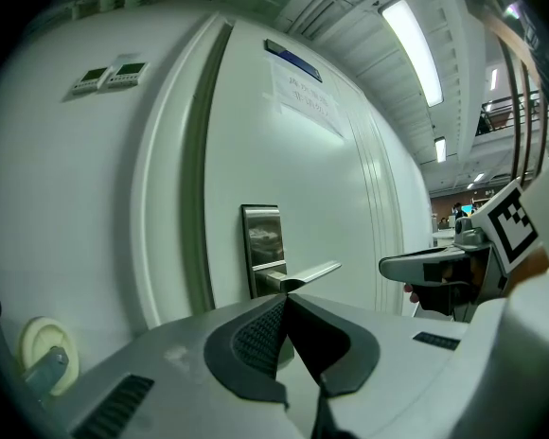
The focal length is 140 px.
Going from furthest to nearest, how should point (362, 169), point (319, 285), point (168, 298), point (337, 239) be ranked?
point (362, 169)
point (337, 239)
point (319, 285)
point (168, 298)

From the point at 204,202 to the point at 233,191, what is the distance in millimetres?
49

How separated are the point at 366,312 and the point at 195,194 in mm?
244

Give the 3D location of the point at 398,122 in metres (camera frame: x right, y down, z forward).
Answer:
(1.654, -1.345, 1.323)

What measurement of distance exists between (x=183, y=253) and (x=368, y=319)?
0.23 meters

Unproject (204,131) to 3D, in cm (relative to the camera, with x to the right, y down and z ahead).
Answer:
(-12.2, -15.3, 21.7)

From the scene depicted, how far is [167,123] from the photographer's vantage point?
19.4 centimetres

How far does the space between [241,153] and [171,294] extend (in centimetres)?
25.6

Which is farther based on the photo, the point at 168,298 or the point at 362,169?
the point at 362,169

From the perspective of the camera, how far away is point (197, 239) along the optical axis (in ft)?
0.65

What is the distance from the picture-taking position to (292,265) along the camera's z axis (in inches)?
10.47

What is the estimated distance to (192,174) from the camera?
20.8 cm

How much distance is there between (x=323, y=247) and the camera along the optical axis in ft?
1.04

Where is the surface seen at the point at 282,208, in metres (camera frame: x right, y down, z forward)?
(0.015, -0.021, 0.272)

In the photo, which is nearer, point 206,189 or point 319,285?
point 206,189

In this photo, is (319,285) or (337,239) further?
(337,239)

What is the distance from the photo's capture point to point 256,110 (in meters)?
0.28

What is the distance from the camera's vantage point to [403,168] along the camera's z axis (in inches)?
38.00

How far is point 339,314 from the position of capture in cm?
6.9

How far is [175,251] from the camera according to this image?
0.18 m

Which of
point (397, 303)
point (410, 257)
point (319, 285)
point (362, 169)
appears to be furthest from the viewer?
point (397, 303)

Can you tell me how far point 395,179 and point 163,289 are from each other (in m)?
1.15

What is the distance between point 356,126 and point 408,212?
77.4cm
